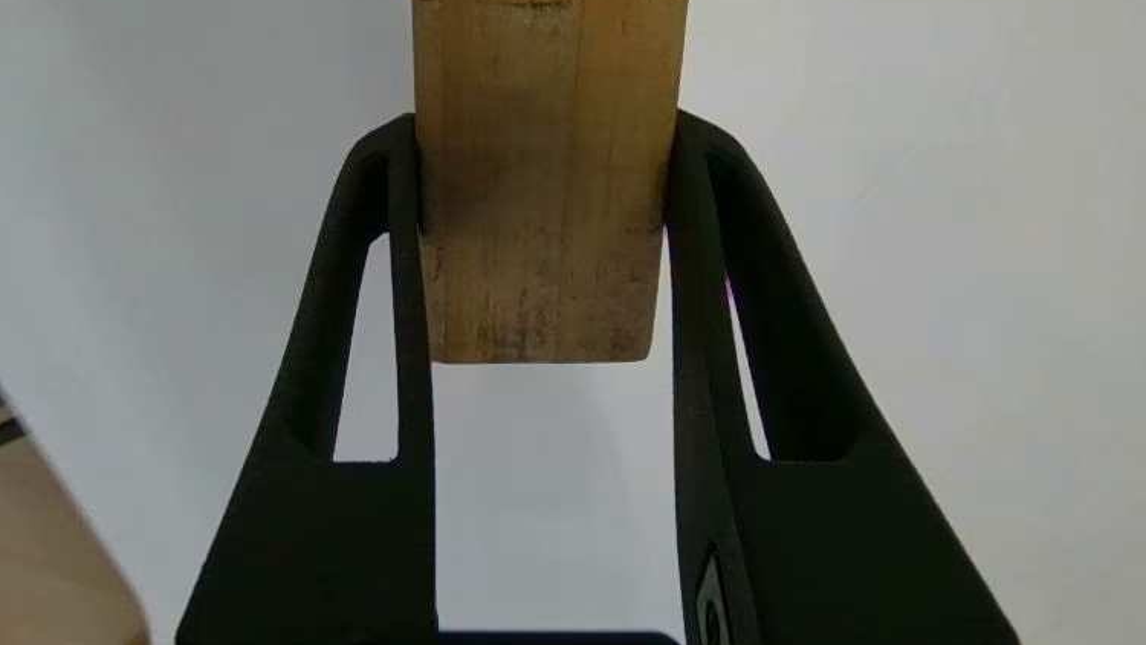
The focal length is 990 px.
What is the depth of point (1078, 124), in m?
0.268
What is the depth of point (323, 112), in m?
0.269
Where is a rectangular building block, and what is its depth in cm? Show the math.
Location: (550, 93)
Edge pixels: (416, 113), (676, 113)
Apparent span = 676 - 416 = 260 px
True span ~ 3.0 cm
Depth = focal length * true span / apparent span = 990 * 3.0 / 260 = 11.4 cm
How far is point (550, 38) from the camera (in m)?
0.111
